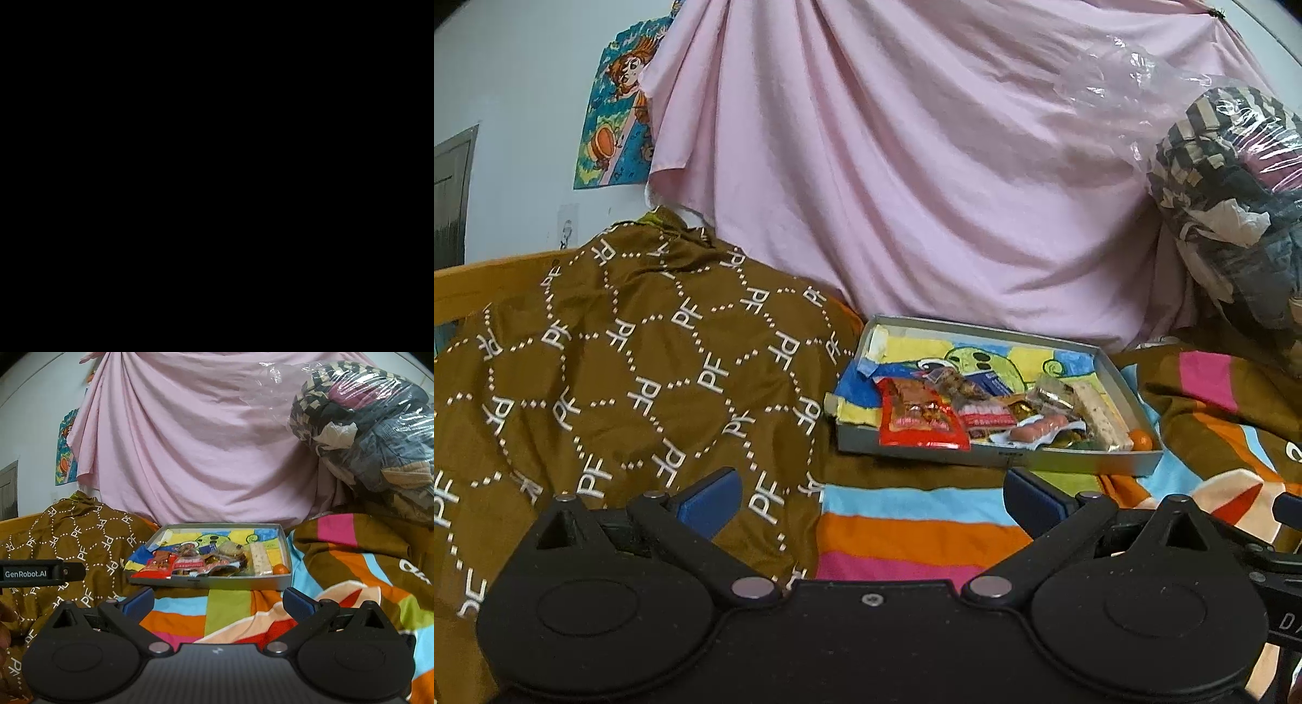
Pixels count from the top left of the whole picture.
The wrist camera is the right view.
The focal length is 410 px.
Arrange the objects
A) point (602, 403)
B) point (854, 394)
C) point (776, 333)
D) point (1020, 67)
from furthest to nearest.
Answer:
point (1020, 67), point (854, 394), point (776, 333), point (602, 403)

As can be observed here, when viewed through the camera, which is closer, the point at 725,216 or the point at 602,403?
the point at 602,403

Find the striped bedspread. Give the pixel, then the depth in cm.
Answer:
(912, 519), 31.7 cm

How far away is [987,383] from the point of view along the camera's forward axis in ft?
1.57

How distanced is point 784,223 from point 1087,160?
1.639 ft

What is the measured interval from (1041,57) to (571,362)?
2.504 ft

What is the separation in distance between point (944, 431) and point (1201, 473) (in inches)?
11.84

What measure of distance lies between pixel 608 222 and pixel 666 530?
0.77 m

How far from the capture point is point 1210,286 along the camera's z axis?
0.46m

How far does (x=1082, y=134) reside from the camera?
523mm

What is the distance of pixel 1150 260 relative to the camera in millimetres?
590

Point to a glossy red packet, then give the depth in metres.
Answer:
[922,419], 0.369 metres

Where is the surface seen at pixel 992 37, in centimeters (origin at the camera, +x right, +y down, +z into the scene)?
(19.5, -55.1, 47.3)

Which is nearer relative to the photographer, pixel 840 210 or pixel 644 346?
pixel 644 346

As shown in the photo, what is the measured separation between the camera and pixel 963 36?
1.585 ft

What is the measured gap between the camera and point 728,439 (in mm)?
302

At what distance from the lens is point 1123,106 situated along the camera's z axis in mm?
445

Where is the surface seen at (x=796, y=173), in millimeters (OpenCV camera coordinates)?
(-107, -280, 513)

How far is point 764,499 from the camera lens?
28.6cm
